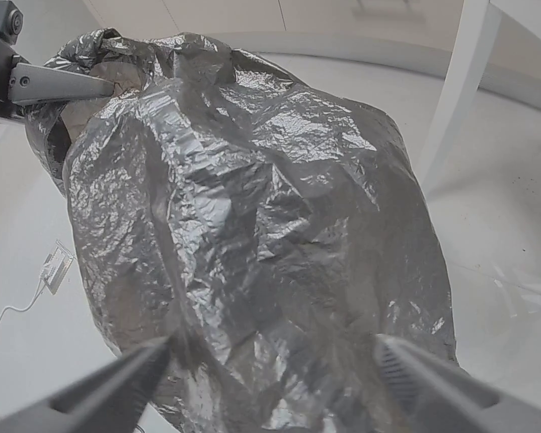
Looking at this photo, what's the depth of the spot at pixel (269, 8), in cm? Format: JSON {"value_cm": 52}
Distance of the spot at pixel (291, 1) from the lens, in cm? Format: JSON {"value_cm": 48}
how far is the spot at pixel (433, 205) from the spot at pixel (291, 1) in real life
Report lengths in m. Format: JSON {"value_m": 0.53}
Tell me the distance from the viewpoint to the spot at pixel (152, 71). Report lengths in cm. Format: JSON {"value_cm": 15}
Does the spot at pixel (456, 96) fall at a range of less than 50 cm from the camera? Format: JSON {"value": true}
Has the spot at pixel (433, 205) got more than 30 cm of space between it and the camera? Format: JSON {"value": true}
